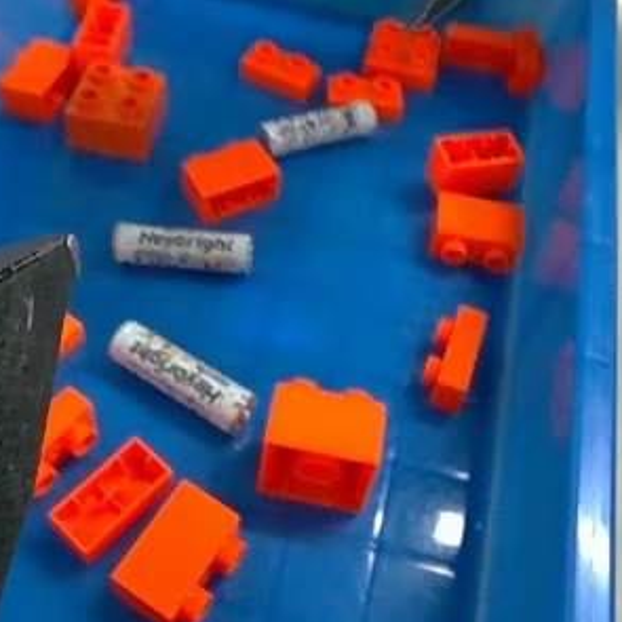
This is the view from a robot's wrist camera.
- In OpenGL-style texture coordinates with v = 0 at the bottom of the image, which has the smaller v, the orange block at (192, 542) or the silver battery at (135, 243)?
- the orange block
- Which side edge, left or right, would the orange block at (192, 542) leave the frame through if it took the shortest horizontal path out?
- left
